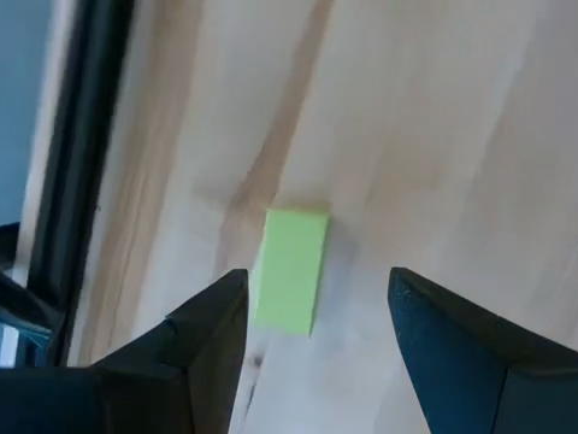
The true width of the light green block at (294, 268) is 0.036m.
Along the camera's viewing axis, the light green block at (294, 268) is 0.199m out.
